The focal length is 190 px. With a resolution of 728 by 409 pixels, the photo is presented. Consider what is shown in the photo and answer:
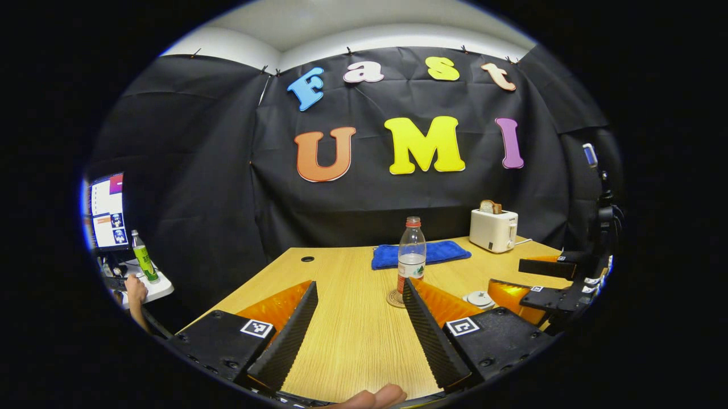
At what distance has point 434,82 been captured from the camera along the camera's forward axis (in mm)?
659

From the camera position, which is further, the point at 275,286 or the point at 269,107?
the point at 269,107

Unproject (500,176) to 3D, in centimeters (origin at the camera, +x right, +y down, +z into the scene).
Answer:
(63.8, -15.8, 65.1)

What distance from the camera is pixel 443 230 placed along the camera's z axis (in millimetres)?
747

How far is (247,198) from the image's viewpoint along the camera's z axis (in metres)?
0.71

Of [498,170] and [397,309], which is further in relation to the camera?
[498,170]

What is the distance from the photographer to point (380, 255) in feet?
1.96

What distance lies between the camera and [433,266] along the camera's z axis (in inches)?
20.08

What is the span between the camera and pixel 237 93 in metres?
0.60

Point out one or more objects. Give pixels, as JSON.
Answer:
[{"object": "water bottle", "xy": [411, 255]}]

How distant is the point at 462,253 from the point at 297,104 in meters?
1.08

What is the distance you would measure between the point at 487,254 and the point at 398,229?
0.39m

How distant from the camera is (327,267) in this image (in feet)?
1.84

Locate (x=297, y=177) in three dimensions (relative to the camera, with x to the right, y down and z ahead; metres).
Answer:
(-0.290, -0.148, 0.755)

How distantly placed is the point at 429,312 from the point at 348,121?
842mm

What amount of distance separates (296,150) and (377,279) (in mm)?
701

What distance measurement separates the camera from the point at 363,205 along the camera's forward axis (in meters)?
0.74
